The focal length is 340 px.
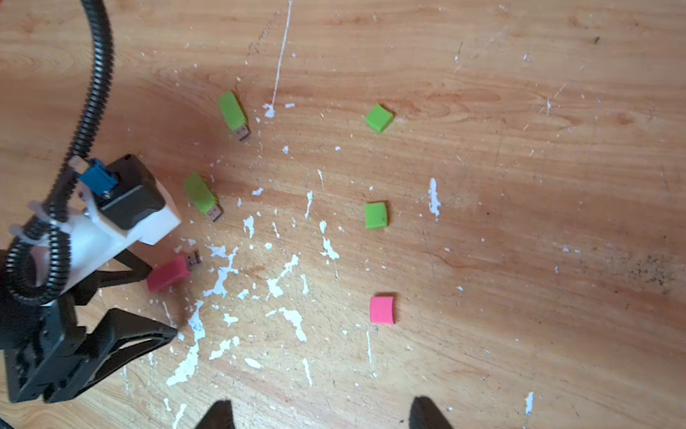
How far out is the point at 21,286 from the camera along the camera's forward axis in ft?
0.64

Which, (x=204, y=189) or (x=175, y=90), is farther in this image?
(x=175, y=90)

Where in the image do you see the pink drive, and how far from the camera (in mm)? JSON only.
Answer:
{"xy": [168, 274], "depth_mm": 310}

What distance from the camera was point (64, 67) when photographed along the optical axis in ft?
1.46

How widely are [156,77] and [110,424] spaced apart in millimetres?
337

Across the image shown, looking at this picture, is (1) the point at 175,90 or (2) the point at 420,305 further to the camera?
(1) the point at 175,90

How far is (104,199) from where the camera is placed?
20.4cm

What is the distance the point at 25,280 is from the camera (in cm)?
19.9

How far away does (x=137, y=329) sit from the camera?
24.2cm

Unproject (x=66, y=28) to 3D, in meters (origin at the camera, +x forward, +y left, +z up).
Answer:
(0.466, 0.391, 0.244)

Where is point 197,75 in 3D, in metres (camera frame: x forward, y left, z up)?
(0.373, 0.162, 0.143)

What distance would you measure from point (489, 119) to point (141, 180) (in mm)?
254

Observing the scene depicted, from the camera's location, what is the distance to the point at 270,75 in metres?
0.34

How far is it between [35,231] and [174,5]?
330mm

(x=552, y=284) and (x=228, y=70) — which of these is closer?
(x=552, y=284)

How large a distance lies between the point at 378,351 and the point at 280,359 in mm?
78

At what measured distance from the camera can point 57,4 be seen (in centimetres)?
48.9

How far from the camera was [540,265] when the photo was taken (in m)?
0.24
